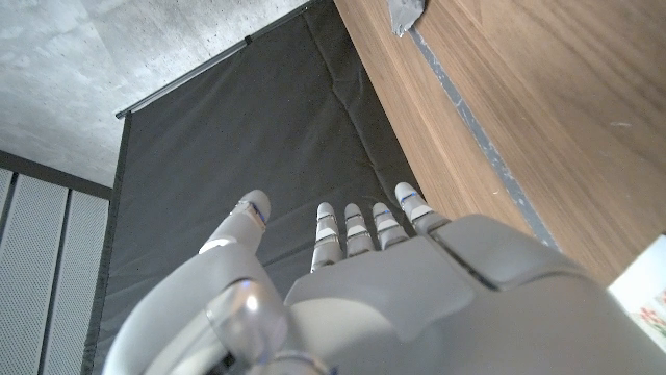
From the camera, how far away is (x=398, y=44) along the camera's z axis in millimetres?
387

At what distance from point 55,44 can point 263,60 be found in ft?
2.17

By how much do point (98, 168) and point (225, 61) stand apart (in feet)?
2.84

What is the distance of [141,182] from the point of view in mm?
759

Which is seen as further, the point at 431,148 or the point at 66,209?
the point at 66,209

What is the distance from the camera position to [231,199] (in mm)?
641

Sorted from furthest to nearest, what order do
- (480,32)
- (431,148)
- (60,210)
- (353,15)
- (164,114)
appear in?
(60,210) > (164,114) > (353,15) > (431,148) > (480,32)

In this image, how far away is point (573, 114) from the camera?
153 millimetres

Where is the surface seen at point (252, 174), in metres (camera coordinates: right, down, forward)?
(-0.212, -0.050, 0.651)

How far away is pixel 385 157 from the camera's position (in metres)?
0.56

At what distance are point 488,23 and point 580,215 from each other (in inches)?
6.19

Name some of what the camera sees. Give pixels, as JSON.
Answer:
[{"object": "foil", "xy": [405, 13]}]

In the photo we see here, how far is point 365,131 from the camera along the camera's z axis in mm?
598

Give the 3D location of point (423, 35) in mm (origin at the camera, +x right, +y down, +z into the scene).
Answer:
(124, -189, 303)

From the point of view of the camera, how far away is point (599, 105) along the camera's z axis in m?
0.14

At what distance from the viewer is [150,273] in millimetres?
622

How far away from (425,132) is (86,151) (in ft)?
4.71

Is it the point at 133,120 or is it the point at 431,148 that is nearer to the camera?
the point at 431,148
